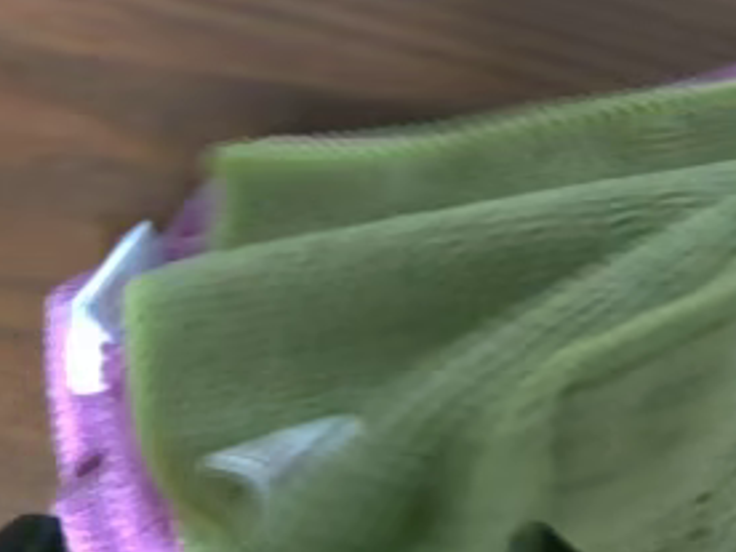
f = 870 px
Question: Determine the distance from the surface at column 14, row 212 to the surface at column 4, row 116. In millimeters, please.
Answer: 28 millimetres

Question: Estimate how far from the lens the surface at column 4, row 116 is. In millimeters, please.
Answer: 225 millimetres

Question: What depth would a depth sensor at the camera report for the surface at column 102, row 196? In millimeters, please.
Answer: 222 millimetres

Question: Tell me the distance from the viewpoint to the surface at column 14, row 212. In millimeters, please.
Answer: 219 millimetres

